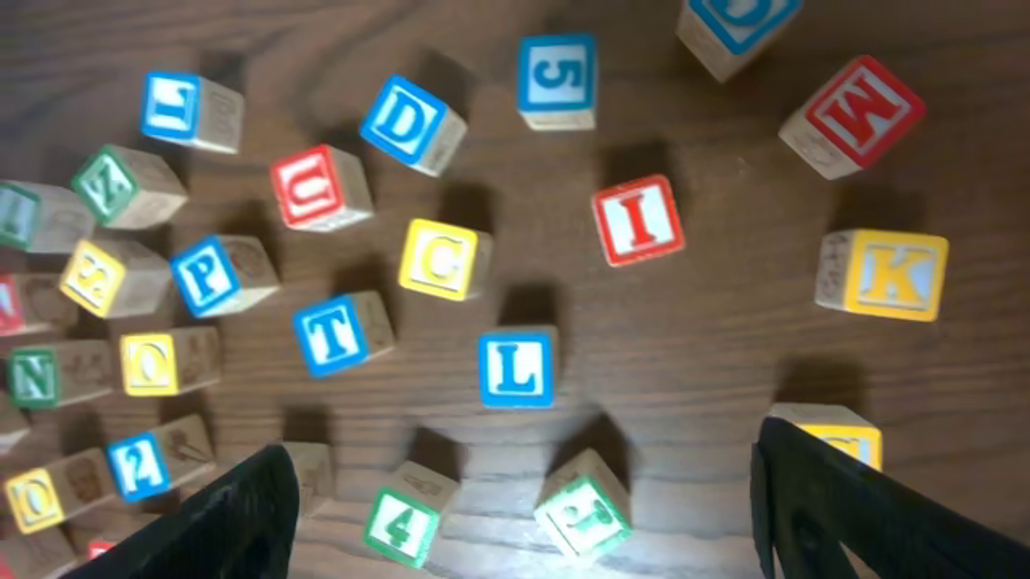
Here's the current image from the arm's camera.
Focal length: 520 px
Input: Suppose a robot must pull the green block at <34, 375>, not push it, so it ends up further off-centre in the image. Which side of the green block at <34, 375> should the gripper hold, left or right?
Output: left
Input: If this photo were flipped horizontally, which side of the green block at <34, 375> would the green-edged cube at <581, 512> appear on, left or right?
Output: left
